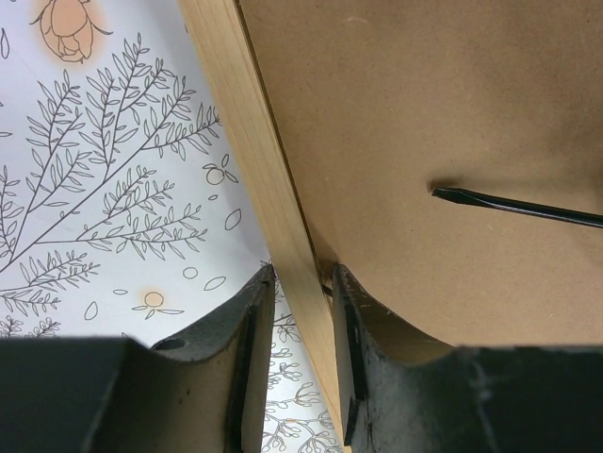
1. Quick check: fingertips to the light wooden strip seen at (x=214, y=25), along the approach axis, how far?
0.035 m or so.
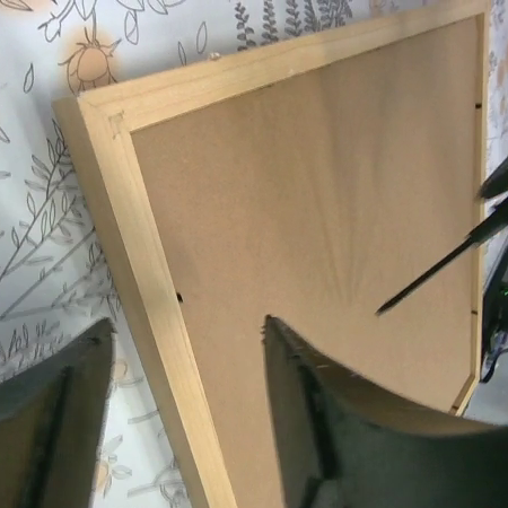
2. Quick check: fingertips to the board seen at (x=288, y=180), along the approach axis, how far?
0.095 m or so.
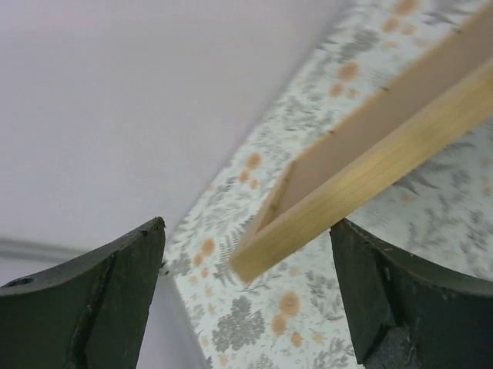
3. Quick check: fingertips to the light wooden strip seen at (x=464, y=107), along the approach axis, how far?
0.013 m or so.
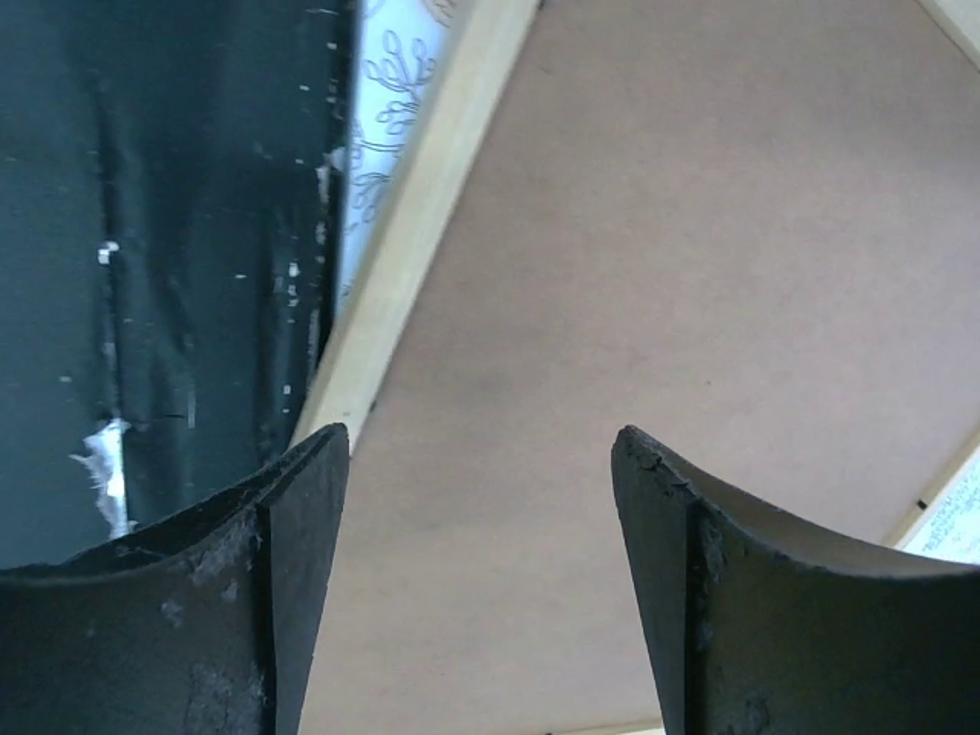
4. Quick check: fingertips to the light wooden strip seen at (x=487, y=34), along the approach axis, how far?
0.115 m or so.
